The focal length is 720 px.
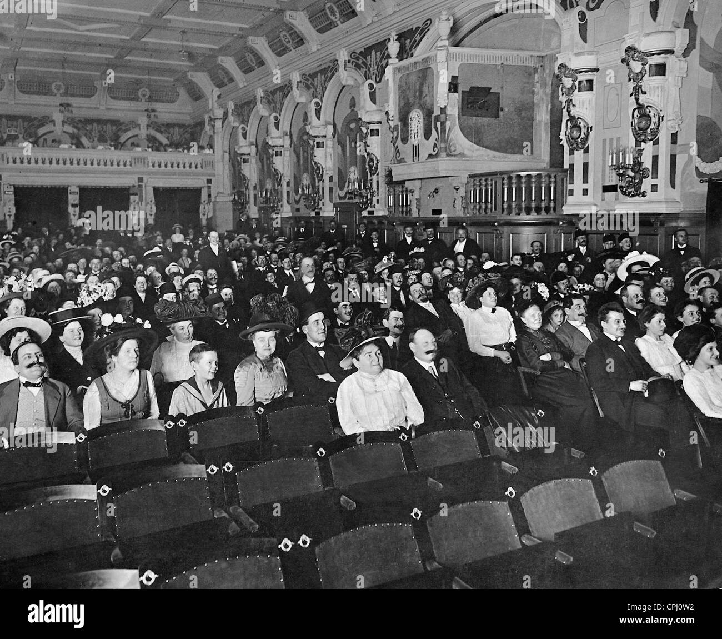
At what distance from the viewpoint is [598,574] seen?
351cm

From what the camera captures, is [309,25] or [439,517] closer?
[439,517]

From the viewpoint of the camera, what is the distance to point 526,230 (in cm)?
1282

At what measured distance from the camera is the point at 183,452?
5.11m

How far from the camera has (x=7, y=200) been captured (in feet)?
75.8

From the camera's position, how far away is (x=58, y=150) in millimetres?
23406

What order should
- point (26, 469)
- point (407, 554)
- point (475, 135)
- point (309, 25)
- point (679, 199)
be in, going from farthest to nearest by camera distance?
1. point (309, 25)
2. point (475, 135)
3. point (679, 199)
4. point (26, 469)
5. point (407, 554)

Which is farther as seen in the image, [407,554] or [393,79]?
[393,79]

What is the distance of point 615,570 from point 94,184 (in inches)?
919

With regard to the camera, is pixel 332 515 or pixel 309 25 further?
pixel 309 25

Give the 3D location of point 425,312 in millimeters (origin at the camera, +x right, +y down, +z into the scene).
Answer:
(727, -78, 8109)

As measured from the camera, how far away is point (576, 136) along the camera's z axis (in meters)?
12.2

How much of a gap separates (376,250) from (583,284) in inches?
248

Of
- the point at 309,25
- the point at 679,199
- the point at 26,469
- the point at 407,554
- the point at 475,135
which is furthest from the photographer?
the point at 309,25

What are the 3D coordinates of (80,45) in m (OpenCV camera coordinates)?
(-8.78, -8.57, 22.55)

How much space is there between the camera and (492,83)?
47.2ft

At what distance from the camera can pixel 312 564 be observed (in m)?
3.61

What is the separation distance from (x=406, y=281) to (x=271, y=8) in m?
12.5

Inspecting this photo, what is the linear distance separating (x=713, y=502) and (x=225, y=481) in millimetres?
2881

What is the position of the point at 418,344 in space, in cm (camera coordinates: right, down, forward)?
(51, 22, 639)

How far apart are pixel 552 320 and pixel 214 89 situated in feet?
74.0

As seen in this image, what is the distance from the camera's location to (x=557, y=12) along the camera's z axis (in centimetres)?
1251

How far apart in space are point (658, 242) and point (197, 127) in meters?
22.1
